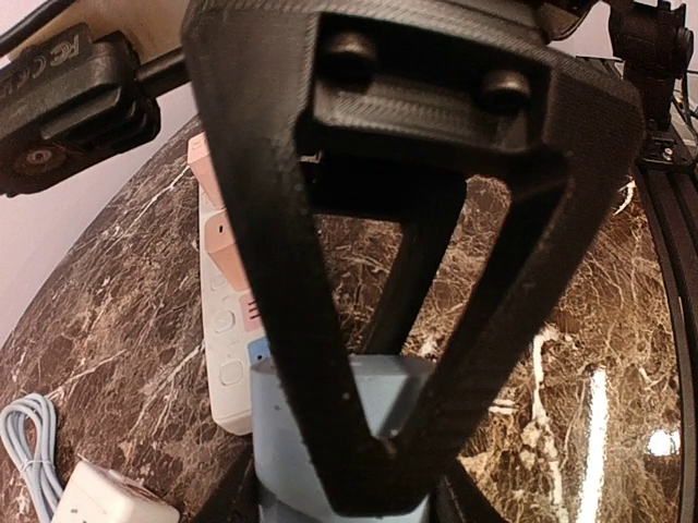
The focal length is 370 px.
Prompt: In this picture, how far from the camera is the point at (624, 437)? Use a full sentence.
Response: The estimated depth of the point at (624, 437) from the camera is 5.9 inches.

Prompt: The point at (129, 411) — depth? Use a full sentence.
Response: Along the camera's viewing axis, the point at (129, 411) is 9.9 inches out.

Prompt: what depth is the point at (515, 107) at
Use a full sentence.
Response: The camera is separated from the point at (515, 107) by 1.7 inches.

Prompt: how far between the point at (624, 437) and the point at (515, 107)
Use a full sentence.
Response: distance from the point at (624, 437) to the point at (515, 107) is roughly 8.1 inches

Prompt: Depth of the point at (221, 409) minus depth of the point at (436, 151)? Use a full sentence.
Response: Along the optical axis, the point at (221, 409) lies beyond the point at (436, 151) by 6.1 inches.

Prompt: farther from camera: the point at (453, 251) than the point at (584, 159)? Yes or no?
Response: Yes

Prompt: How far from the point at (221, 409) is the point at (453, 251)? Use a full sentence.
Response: The vector from the point at (453, 251) to the point at (221, 409) has a length of 7.6 inches.

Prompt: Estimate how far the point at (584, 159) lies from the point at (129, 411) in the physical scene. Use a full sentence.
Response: The Euclidean distance from the point at (129, 411) to the point at (584, 159) measures 12.6 inches.

